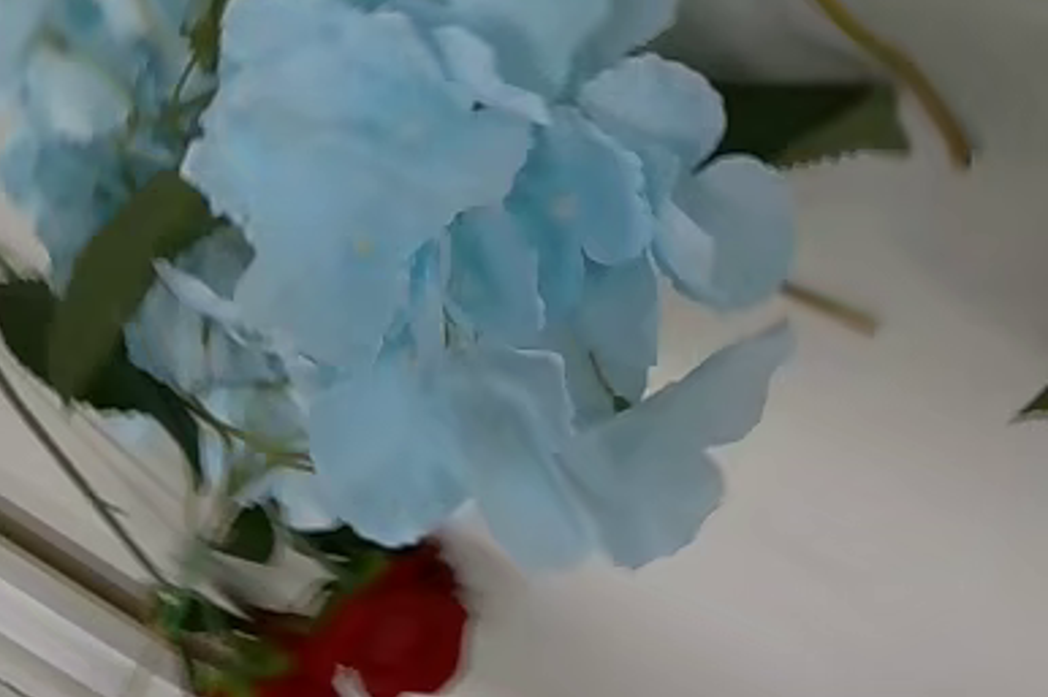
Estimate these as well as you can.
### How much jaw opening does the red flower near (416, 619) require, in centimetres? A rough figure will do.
6cm

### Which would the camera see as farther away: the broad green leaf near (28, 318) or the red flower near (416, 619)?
the red flower

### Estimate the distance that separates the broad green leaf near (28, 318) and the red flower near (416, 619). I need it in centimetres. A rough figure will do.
23cm

